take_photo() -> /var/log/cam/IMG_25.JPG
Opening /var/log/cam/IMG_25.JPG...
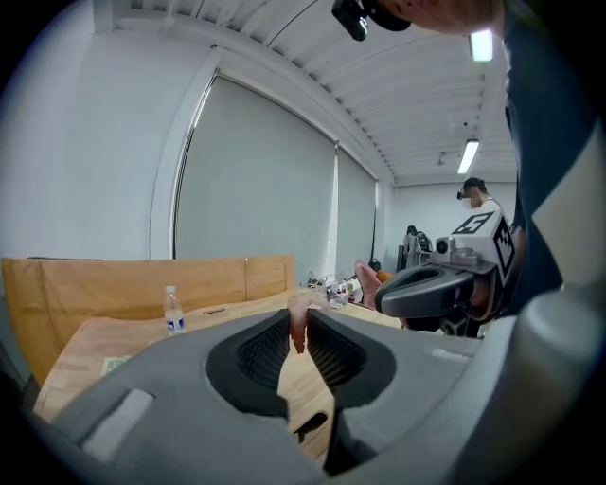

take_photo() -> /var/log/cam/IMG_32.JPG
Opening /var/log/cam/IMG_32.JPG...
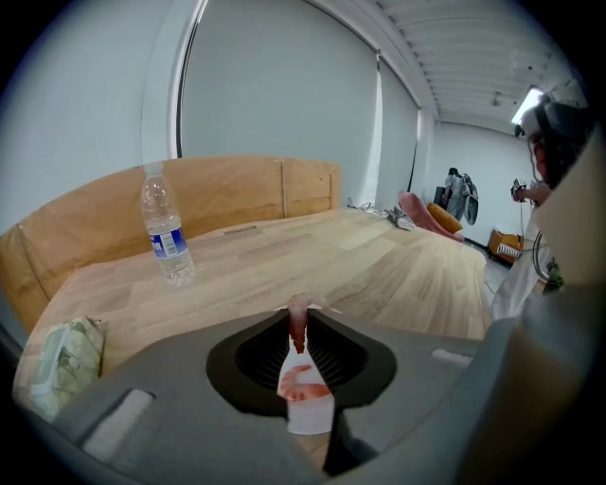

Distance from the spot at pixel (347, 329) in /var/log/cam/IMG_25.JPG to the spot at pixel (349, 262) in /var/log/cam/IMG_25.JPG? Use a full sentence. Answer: A straight line from the spot at pixel (349, 262) in /var/log/cam/IMG_25.JPG to the spot at pixel (347, 329) in /var/log/cam/IMG_25.JPG would be 258 cm long.
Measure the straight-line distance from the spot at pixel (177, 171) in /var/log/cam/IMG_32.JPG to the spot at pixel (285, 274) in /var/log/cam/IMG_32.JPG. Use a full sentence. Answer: The Euclidean distance from the spot at pixel (177, 171) in /var/log/cam/IMG_32.JPG to the spot at pixel (285, 274) in /var/log/cam/IMG_32.JPG measures 49 cm.
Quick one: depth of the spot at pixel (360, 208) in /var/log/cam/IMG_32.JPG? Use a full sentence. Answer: The depth of the spot at pixel (360, 208) in /var/log/cam/IMG_32.JPG is 144 cm.
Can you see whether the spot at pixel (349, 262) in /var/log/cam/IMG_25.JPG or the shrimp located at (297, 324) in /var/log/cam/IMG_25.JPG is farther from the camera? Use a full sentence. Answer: Checking the spot at pixel (349, 262) in /var/log/cam/IMG_25.JPG against the shrimp located at (297, 324) in /var/log/cam/IMG_25.JPG, the farther from the camera turns out to be the spot at pixel (349, 262) in /var/log/cam/IMG_25.JPG.
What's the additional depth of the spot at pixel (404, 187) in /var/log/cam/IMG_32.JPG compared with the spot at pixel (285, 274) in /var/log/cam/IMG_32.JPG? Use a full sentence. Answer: The spot at pixel (404, 187) in /var/log/cam/IMG_32.JPG sits deeper in the scene than the spot at pixel (285, 274) in /var/log/cam/IMG_32.JPG, by 213 cm.
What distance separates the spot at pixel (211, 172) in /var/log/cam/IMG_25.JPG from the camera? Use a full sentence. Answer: The spot at pixel (211, 172) in /var/log/cam/IMG_25.JPG appears at a camera distance of 90 cm.
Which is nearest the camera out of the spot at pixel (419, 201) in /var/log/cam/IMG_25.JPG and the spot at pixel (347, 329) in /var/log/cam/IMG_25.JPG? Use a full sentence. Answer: Depth-wise, of the spot at pixel (419, 201) in /var/log/cam/IMG_25.JPG and the spot at pixel (347, 329) in /var/log/cam/IMG_25.JPG, the nearer is the spot at pixel (347, 329) in /var/log/cam/IMG_25.JPG.
